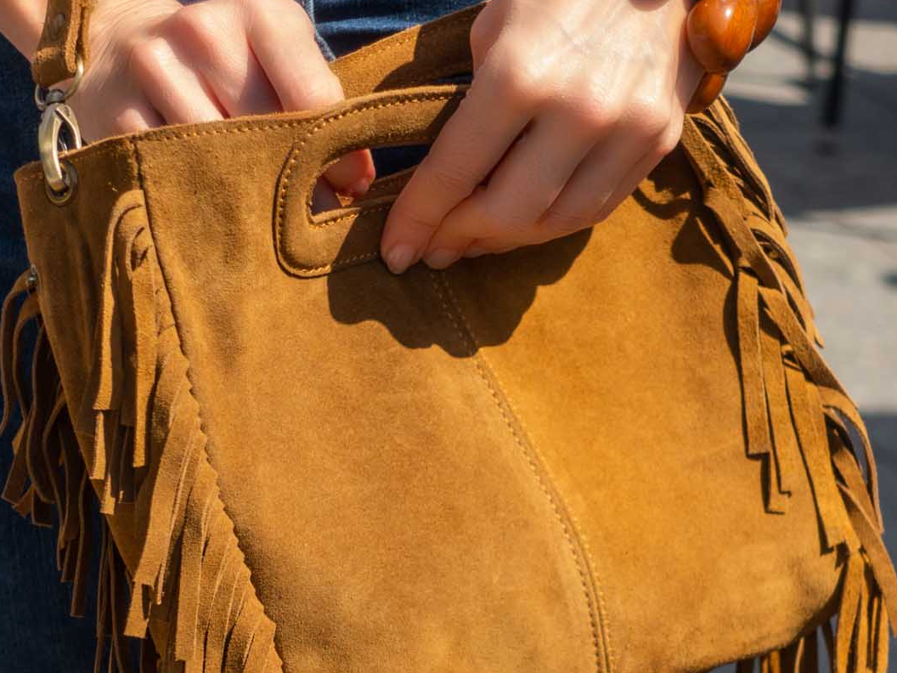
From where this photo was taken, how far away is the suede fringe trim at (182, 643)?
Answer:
Around 95.0 centimetres.
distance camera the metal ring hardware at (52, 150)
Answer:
Around 95.5 centimetres.
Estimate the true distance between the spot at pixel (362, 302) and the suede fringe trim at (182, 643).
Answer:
Around 14.0 centimetres.
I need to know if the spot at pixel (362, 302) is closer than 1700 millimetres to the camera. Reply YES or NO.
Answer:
YES.
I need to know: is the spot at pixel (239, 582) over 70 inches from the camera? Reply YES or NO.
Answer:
NO.
